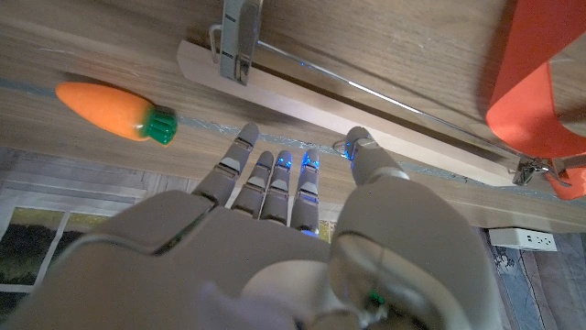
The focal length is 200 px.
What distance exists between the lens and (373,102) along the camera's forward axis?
17.7 cm

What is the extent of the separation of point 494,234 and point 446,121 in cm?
64.4

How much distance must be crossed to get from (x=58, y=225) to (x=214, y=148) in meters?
0.367

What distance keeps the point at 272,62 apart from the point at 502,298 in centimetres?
81.2

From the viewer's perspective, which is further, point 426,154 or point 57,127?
point 57,127

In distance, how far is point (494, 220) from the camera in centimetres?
51.4

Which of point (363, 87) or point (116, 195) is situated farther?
point (116, 195)

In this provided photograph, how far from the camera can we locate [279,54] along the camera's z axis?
0.466ft

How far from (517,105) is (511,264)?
719 mm

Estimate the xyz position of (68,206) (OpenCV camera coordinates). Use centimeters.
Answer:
(-44.7, 6.2, 39.9)

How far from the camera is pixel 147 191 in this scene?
43.7 centimetres

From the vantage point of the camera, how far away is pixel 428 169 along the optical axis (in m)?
0.287

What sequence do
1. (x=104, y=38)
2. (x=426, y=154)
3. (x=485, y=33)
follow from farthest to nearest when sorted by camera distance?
(x=426, y=154)
(x=104, y=38)
(x=485, y=33)

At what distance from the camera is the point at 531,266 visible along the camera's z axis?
0.622 meters

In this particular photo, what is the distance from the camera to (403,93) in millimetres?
163

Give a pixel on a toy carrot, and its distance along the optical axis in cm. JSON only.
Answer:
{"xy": [114, 112], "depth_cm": 18.4}

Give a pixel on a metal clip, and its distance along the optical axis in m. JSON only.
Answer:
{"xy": [236, 40], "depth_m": 0.106}

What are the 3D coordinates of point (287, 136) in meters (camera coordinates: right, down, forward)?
(-0.010, -0.040, 0.243)

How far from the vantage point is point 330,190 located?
1.408 feet
